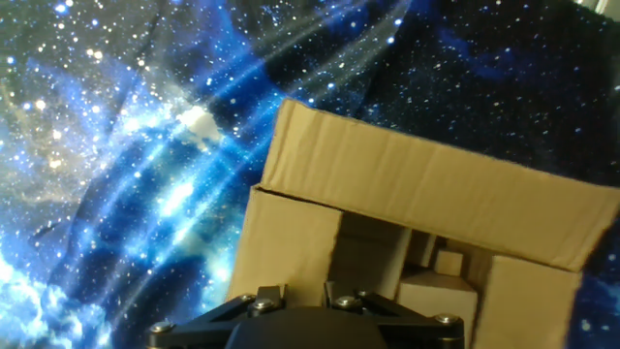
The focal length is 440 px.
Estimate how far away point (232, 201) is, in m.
0.396
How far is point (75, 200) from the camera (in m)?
0.400
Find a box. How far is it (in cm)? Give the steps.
Location: (366, 170)
Opposite edges: (272, 143), (601, 232)
Apparent size = sqrt((601 - 272)**2 + (232 - 143)**2) = 341 px
Real size ~ 20.0 cm
Distance from the camera = focal length * real size / apparent size = 440 * 20.0 / 341 = 25.8 cm
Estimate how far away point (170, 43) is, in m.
0.402
